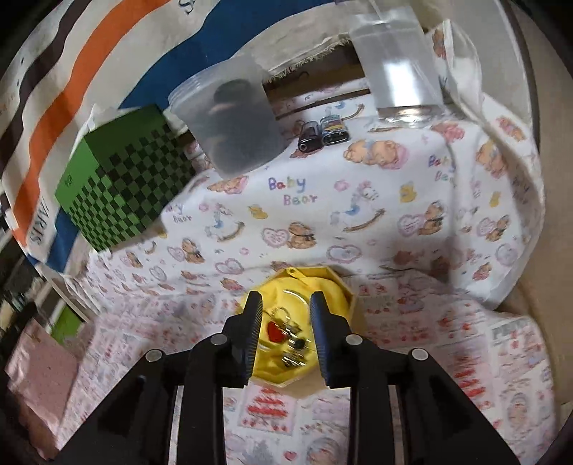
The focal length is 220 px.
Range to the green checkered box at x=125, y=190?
18.4 cm.
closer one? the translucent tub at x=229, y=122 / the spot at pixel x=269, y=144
The translucent tub at x=229, y=122.
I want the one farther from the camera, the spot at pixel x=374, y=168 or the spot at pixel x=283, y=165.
The spot at pixel x=283, y=165.
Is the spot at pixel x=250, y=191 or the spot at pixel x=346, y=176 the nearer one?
The spot at pixel x=346, y=176.
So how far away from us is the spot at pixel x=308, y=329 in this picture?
18.2 cm.
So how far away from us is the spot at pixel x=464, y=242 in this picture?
15.2 cm.
